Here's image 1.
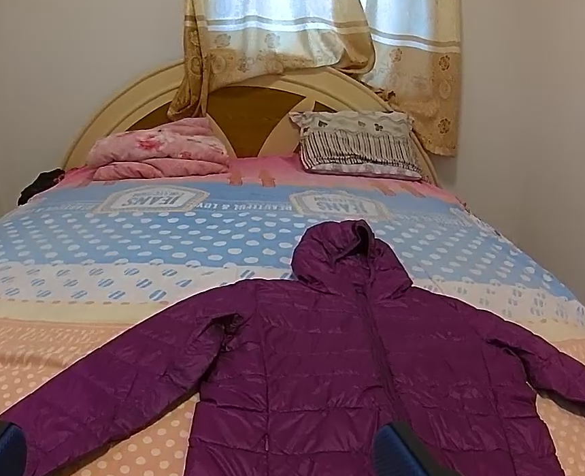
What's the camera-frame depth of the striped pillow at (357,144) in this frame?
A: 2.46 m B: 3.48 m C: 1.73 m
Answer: C
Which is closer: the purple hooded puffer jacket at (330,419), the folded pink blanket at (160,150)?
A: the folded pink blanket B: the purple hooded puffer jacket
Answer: B
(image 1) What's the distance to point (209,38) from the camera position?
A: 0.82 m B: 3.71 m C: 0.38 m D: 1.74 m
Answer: D
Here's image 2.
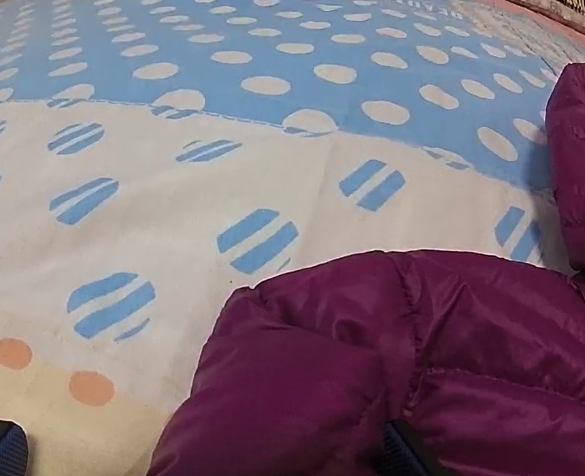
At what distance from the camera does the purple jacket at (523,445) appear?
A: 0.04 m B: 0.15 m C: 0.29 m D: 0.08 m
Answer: D
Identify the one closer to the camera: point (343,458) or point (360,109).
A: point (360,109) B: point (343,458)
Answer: B
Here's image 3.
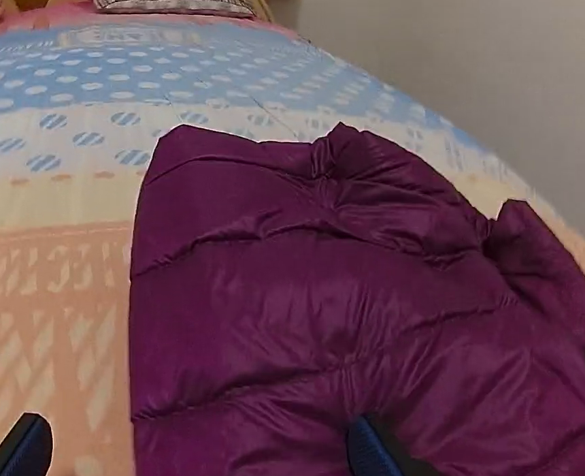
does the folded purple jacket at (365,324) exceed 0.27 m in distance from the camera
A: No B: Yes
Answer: A
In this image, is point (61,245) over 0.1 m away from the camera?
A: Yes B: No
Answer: A
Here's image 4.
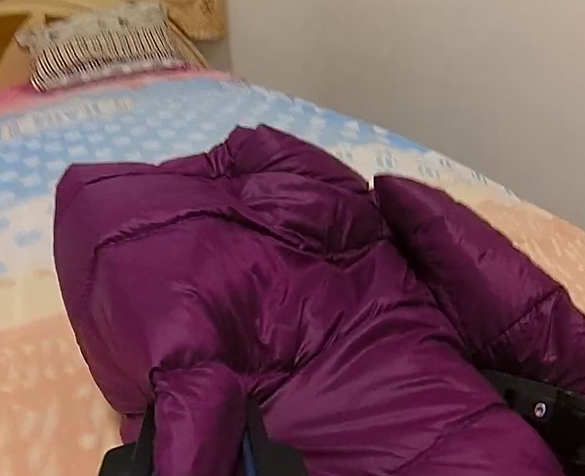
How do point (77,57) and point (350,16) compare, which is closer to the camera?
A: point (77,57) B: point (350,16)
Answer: A
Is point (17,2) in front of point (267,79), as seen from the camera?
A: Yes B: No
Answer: A
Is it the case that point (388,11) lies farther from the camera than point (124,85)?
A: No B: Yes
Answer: B
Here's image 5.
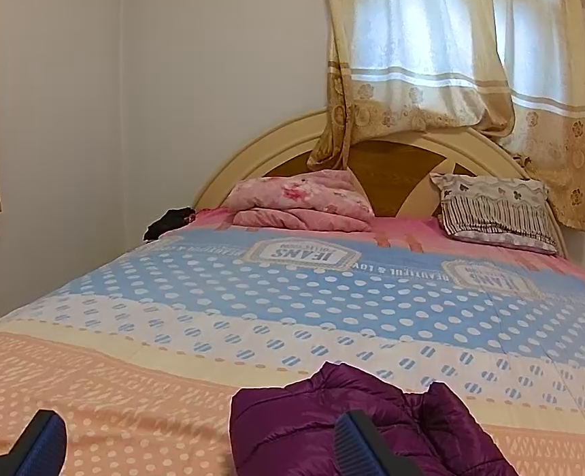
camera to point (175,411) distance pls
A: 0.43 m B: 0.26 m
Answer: A
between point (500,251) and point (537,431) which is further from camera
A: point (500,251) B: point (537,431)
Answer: A
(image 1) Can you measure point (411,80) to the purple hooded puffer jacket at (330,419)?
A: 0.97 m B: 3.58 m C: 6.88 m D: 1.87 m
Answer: D
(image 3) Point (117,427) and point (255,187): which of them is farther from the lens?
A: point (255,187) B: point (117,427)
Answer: A
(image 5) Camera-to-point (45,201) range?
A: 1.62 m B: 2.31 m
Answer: A
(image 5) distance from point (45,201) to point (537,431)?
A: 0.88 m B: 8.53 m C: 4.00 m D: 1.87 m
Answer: D
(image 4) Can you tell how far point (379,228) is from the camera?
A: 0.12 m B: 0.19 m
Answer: B
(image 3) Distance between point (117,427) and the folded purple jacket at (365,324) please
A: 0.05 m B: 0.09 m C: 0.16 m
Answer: B
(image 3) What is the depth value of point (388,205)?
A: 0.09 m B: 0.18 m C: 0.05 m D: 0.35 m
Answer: B
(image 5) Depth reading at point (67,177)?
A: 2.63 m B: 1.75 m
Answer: B
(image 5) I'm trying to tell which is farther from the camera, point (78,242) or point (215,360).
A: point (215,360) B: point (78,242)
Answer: B
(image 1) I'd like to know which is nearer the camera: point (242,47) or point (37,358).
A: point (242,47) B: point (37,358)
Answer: B
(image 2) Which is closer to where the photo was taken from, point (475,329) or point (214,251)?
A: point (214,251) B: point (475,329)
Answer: B
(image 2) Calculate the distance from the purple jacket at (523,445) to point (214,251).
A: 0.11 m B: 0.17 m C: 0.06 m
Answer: A
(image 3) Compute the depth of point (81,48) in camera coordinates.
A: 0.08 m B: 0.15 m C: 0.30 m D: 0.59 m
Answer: D
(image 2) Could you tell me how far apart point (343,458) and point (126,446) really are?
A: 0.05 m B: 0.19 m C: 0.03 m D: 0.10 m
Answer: A
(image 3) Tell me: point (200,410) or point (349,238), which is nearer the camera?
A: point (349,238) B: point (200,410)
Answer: B
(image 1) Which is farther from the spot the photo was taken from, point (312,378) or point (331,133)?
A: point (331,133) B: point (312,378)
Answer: A
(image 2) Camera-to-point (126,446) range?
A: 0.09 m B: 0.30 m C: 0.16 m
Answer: A
